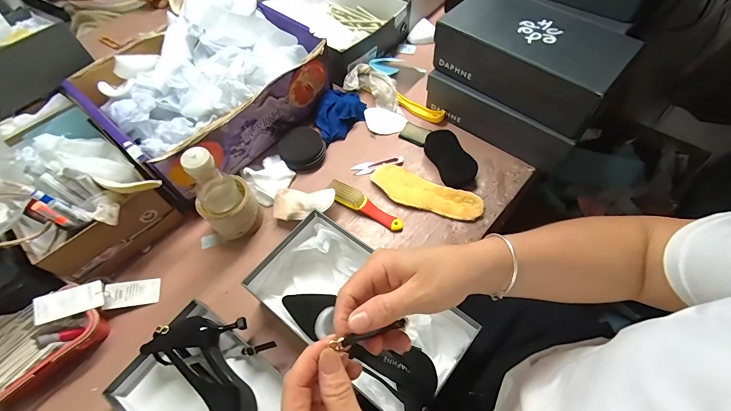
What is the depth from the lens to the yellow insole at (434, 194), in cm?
63.2
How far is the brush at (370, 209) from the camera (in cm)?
62.2
